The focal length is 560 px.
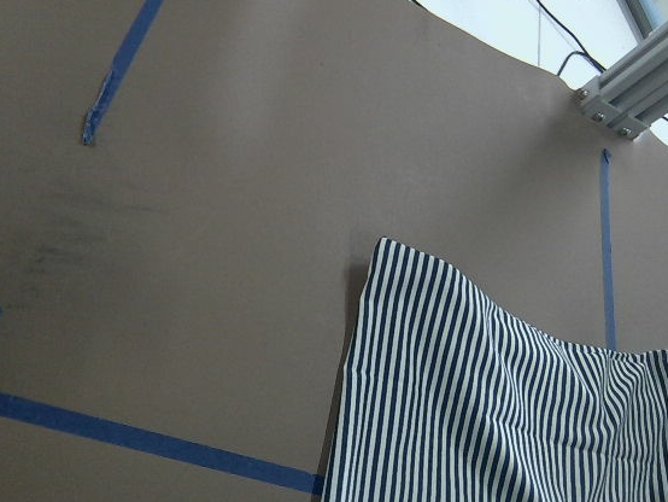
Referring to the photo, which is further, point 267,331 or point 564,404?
point 564,404

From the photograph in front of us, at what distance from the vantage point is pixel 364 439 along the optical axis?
12.45 inches

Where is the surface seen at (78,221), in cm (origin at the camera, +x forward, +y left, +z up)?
(30.4, 13.7, 1.6)

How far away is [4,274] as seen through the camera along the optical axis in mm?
279

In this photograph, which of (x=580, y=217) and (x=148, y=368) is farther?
(x=580, y=217)

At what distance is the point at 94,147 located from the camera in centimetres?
32.4

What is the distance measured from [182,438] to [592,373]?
0.289m

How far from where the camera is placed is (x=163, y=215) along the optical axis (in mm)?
325

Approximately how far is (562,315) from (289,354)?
0.732 feet

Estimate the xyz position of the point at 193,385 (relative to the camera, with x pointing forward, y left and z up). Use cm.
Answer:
(29.4, 7.4, -7.1)

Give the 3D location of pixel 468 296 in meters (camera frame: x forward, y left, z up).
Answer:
(0.360, -0.087, -0.029)

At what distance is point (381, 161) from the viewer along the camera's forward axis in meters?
0.409

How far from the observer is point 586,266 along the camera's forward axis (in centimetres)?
45.3

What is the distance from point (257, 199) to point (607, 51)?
2.234 feet

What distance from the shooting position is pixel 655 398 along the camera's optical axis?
1.358ft

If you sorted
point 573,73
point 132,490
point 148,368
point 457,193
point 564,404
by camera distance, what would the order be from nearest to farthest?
point 132,490 < point 148,368 < point 564,404 < point 457,193 < point 573,73

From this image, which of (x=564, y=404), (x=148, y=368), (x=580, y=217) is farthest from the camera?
(x=580, y=217)

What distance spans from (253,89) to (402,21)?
169 millimetres

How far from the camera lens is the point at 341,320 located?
1.133 ft

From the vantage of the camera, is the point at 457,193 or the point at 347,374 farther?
the point at 457,193

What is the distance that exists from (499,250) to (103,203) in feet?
0.907

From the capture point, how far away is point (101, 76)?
34.5 centimetres

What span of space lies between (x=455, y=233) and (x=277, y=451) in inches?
7.99
